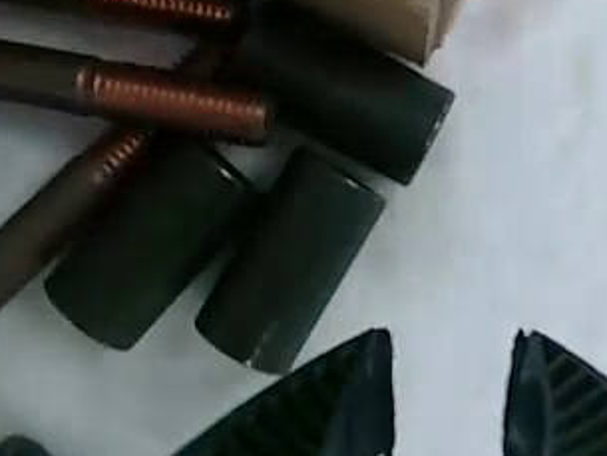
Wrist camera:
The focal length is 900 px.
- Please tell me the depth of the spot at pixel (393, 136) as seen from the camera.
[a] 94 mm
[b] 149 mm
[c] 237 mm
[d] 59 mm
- [b]
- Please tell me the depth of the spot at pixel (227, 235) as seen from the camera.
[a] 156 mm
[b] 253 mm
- [a]
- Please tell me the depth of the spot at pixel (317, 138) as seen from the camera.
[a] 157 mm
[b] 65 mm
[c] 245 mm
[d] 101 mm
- [a]
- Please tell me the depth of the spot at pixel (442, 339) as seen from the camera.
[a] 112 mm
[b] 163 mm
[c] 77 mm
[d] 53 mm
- [b]
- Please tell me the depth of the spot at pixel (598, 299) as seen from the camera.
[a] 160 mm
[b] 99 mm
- [a]
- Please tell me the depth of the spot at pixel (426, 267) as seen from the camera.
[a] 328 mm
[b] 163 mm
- [b]
